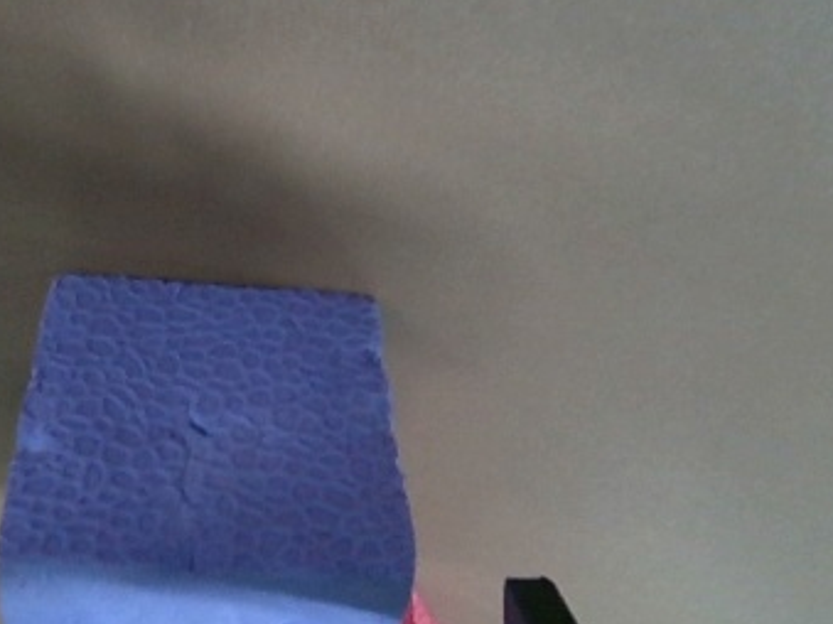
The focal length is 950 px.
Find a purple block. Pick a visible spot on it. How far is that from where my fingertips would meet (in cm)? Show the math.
Where the fingertips would meet: pixel (225, 590), depth ≈ 16.4 cm
Purple block: pixel (210, 529), depth ≈ 13.7 cm
Forward = object depth − fingertip depth = 13.7 − 16.4 = -2.7 cm
Right of the fingertips ≈ -0.1 cm
Down from the fingertips ≈ -1.9 cm
Total distance = √(forward² + right² + down²) = √((-2.7)² + (-0.1)² + (-1.9)²) = 3.3 cm
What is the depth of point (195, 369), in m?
0.159
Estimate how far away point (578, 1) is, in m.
0.138
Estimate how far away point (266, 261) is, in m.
0.169
